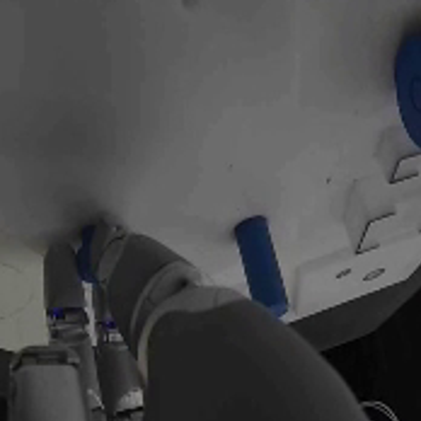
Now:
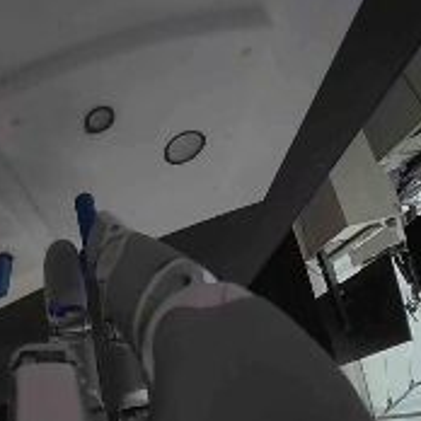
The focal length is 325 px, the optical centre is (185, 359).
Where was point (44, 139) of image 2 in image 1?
[316, 279]
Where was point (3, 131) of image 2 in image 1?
[303, 278]
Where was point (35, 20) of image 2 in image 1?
[332, 244]
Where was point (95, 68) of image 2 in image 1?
[348, 258]
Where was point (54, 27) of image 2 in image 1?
[338, 245]
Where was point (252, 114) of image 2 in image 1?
[408, 252]
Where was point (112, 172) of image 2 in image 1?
[336, 285]
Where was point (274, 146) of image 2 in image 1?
[417, 257]
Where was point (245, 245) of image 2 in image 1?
[390, 299]
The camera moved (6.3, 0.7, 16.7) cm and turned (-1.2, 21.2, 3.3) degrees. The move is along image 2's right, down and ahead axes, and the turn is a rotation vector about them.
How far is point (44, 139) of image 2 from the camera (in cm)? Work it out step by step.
Match in image 1: (316, 279)
Lens distortion: too large to triangulate
Depth ≈ 11.2 cm
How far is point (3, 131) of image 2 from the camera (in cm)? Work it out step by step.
Match in image 1: (303, 278)
Lens distortion: too large to triangulate
Depth ≈ 9.8 cm
